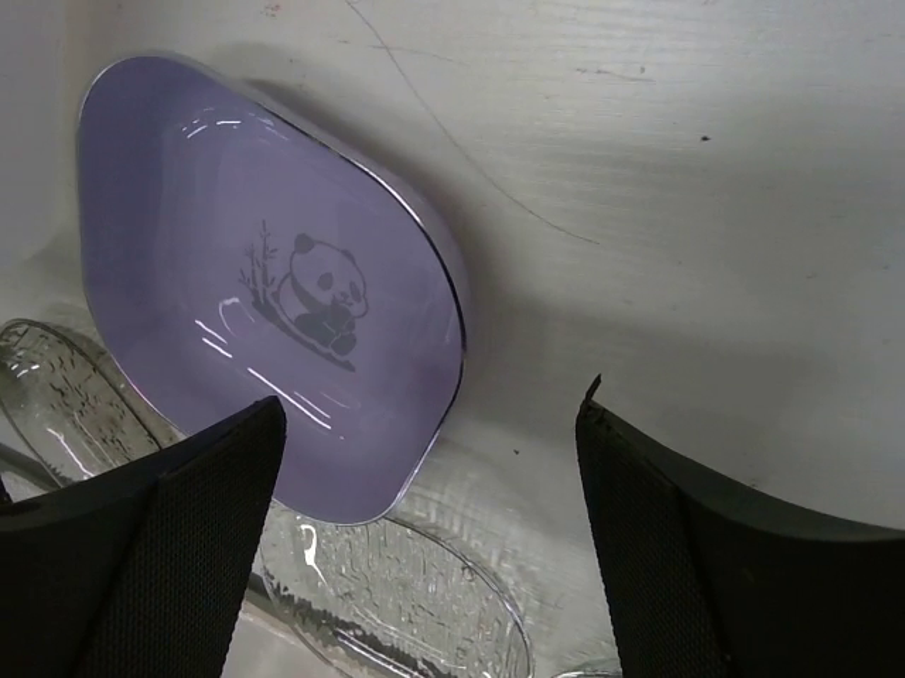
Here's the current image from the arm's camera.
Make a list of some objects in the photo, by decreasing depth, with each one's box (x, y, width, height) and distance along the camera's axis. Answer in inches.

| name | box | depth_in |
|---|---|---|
| clear glass dish | [0, 319, 168, 165] | 13.1 |
| clear glass dish | [260, 501, 273, 177] | 11.0 |
| purple plastic tray | [78, 55, 389, 469] | 8.4 |

